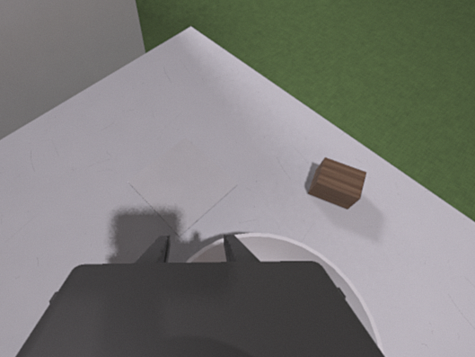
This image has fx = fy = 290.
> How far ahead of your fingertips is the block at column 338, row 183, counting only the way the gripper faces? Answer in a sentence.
The approach depth from the fingertips to the block at column 338, row 183 is about 12.5 cm.
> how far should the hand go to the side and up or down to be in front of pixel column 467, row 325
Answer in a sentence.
Getting the TCP in line with pixel column 467, row 325 takes 23.2 cm right and 11.7 cm down.
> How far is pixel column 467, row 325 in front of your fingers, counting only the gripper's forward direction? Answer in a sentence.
Moving straight along its axis, the tool tip reaches the level of pixel column 467, row 325 after 5.3 cm.
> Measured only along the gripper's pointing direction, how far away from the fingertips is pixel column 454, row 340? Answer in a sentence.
Projected onto the approach axis, the distance from the fingertips to pixel column 454, row 340 comes to 4.5 cm.
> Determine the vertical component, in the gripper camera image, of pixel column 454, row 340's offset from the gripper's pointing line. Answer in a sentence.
Aligning the fingers with pixel column 454, row 340, as seen in the wrist camera, takes a vertical move of 12.4 cm down.
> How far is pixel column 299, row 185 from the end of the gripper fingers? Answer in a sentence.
Pixel column 299, row 185 sits 19.2 cm from the gripper's fingertips.
